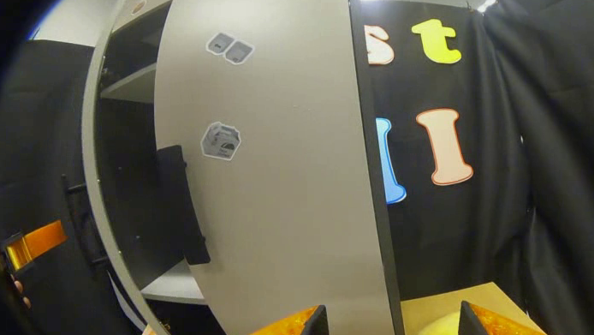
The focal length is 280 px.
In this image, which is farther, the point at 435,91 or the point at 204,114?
the point at 435,91

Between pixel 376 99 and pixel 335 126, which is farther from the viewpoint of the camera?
pixel 376 99

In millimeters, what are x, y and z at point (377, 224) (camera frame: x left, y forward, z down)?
(-93, 305, 76)

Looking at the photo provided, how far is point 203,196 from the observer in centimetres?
30.7

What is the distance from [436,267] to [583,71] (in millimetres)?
969

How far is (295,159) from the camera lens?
0.300 metres

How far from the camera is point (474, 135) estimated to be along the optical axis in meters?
0.882

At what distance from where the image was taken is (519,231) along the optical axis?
767 millimetres

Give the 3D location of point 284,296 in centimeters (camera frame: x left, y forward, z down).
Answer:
(2.7, 31.7, 18.3)

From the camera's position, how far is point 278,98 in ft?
0.972

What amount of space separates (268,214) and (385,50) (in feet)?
3.010

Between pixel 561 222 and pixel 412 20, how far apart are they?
1109 millimetres

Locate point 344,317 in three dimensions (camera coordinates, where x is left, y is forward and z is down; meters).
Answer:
(-0.050, 0.318, 0.231)

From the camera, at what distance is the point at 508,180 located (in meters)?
0.793

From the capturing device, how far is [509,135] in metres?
0.800

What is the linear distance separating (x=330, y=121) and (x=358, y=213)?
0.124m

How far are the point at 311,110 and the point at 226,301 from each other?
0.294 m

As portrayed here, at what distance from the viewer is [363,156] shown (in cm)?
29.9

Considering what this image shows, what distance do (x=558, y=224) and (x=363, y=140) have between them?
0.869 meters

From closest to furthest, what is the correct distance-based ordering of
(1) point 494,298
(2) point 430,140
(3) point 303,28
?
(3) point 303,28
(1) point 494,298
(2) point 430,140

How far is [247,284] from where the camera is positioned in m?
0.317

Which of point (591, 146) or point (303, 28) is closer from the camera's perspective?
point (303, 28)

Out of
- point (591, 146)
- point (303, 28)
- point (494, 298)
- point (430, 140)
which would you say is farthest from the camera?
point (430, 140)
